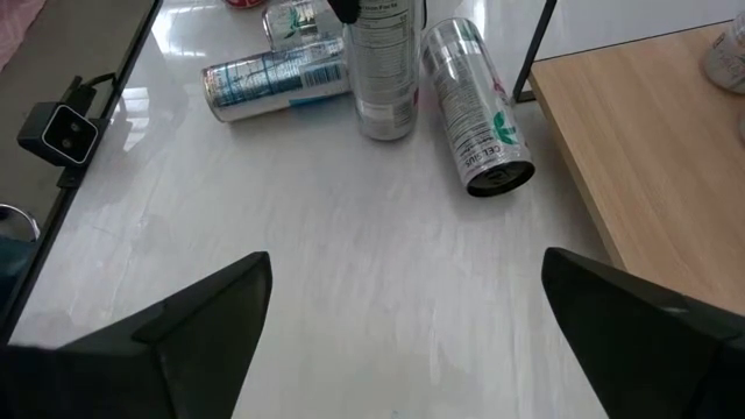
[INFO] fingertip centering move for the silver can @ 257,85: 11.3 cm left, 4.2 cm up
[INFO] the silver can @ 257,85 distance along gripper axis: 26.3 cm
